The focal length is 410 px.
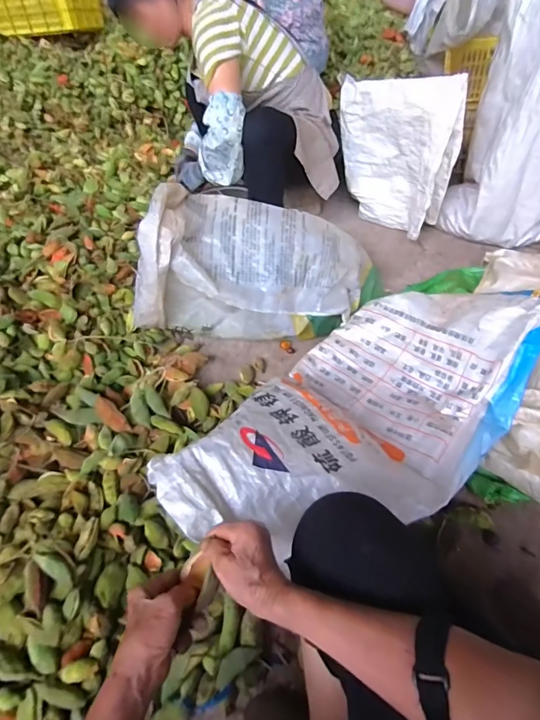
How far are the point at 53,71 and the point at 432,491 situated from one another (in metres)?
2.64

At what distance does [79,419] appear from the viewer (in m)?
0.96

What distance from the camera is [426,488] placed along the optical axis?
690mm

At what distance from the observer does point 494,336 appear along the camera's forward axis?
849 mm

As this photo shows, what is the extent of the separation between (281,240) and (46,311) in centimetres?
75.0

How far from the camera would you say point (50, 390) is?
3.424 ft

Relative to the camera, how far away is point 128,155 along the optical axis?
6.154 ft

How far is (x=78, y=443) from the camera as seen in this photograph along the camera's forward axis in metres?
0.95

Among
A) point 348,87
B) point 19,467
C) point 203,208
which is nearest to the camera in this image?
point 19,467

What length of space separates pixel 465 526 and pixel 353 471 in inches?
11.76

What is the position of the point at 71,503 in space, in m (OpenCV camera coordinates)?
(-0.406, 0.294, 0.842)

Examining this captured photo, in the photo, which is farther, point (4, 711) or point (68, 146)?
point (68, 146)

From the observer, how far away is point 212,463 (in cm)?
63.6

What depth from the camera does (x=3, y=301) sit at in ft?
3.99

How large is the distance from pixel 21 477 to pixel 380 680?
0.85m

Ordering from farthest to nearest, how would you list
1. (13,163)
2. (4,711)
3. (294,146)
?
(13,163)
(294,146)
(4,711)

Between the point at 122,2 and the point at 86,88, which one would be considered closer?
the point at 122,2

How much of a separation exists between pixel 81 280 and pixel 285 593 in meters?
1.22

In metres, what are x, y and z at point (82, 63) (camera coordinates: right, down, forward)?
(-1.013, -1.608, 2.253)

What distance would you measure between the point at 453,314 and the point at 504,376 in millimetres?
196

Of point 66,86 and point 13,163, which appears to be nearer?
point 13,163

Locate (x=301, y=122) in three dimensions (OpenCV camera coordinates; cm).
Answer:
(9.4, -70.5, 122.9)

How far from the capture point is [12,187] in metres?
1.70
